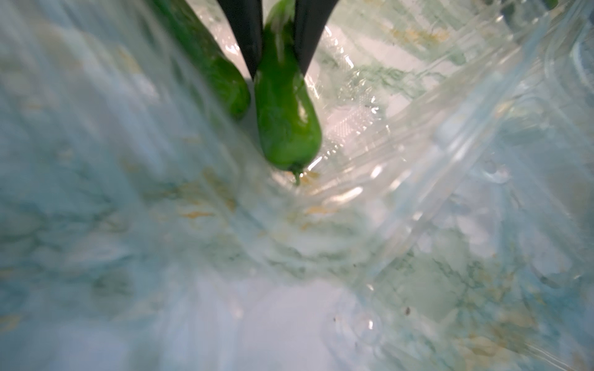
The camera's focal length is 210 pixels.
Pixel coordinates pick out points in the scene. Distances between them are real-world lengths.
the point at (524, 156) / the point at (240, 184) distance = 211mm
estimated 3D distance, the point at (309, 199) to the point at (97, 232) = 74mm
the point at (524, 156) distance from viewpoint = 155mm
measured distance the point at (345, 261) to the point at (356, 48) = 118mm
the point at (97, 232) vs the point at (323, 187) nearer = the point at (97, 232)
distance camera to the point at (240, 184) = 83mm
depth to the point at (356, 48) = 128mm
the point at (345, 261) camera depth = 89mm
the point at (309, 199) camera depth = 91mm
